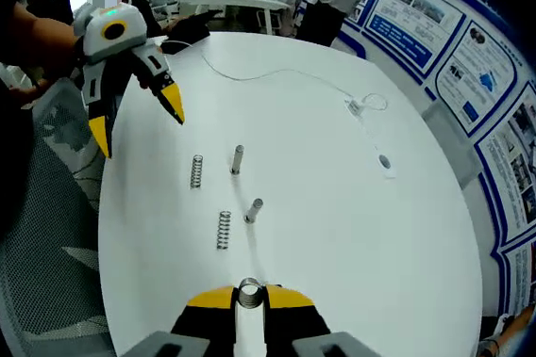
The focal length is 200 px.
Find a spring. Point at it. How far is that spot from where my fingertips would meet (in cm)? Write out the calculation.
Where the fingertips would meet: at (256, 283), depth ≈ 12.5 cm
Spring: at (225, 215), depth ≈ 27.4 cm
Ahead = object depth − fingertip depth = 27.4 − 12.5 = 14.9 cm
Right of the fingertips ≈ -4.0 cm
Down from the fingertips ≈ -3.1 cm
Straight-line distance = √(ahead² + right² + down²) = √(14.9² + (-4.0)² + (-3.1)²) = 15.7 cm
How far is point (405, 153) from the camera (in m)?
0.453
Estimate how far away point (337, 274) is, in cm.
26.8
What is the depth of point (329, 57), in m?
0.649
